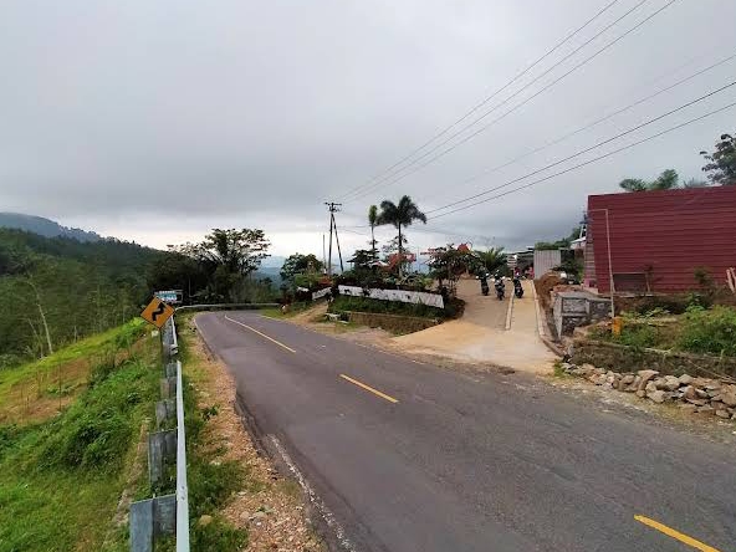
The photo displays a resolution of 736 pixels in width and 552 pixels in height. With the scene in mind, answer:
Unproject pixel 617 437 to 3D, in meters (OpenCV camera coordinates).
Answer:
(3.98, 2.58, 7.40)

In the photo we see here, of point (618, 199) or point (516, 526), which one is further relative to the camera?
point (618, 199)

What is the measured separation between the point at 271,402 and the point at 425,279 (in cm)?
1847

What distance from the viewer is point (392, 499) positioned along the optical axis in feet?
18.2

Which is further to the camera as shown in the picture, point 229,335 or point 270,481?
point 229,335

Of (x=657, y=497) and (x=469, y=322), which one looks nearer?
(x=657, y=497)

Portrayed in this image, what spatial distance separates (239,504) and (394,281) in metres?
23.0

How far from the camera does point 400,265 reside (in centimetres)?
3084

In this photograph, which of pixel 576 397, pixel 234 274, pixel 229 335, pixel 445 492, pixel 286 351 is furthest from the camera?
pixel 234 274

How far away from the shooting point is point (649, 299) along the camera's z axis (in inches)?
543

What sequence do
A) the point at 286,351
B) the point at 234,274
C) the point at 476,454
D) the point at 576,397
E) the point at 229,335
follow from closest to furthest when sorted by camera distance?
the point at 476,454, the point at 576,397, the point at 286,351, the point at 229,335, the point at 234,274

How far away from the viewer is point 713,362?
9.20m

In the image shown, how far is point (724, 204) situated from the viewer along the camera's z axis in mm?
17506

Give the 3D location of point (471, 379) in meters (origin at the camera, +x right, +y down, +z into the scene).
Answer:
(2.62, 2.65, 11.56)

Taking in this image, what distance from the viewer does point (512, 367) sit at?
504 inches

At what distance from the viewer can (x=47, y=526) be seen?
5.94m

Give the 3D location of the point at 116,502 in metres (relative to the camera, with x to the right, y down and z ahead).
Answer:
(-3.40, 3.06, 5.88)

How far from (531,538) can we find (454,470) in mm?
1651

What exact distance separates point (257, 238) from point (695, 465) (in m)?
62.1

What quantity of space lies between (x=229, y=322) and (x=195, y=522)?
29050 mm

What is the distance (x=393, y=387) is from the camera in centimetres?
1103

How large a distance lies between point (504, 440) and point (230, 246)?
60.9 metres

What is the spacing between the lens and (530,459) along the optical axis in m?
6.58
